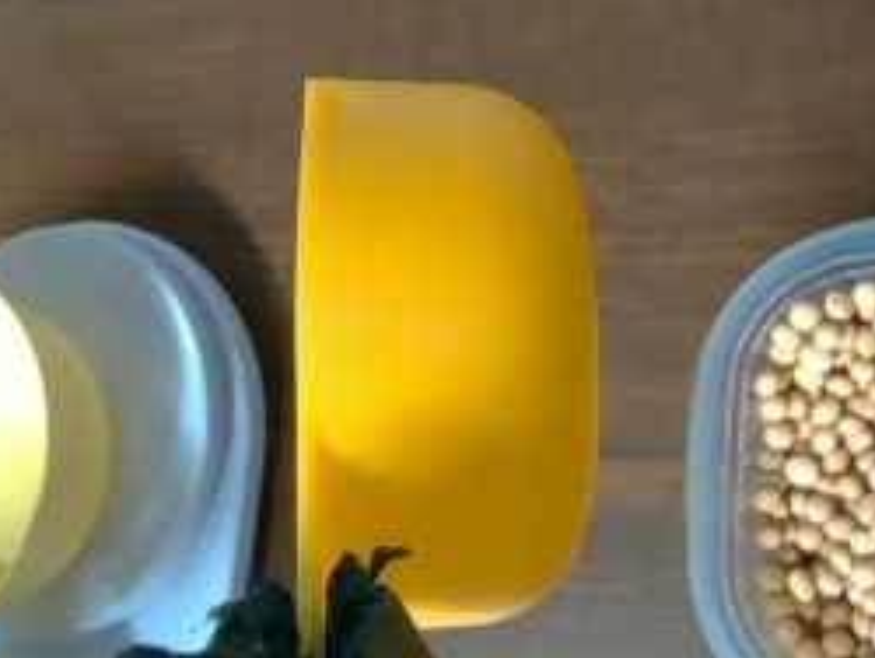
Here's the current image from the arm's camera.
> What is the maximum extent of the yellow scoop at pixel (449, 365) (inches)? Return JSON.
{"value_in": 2.1}
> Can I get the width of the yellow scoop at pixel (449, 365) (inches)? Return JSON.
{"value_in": 1.2}
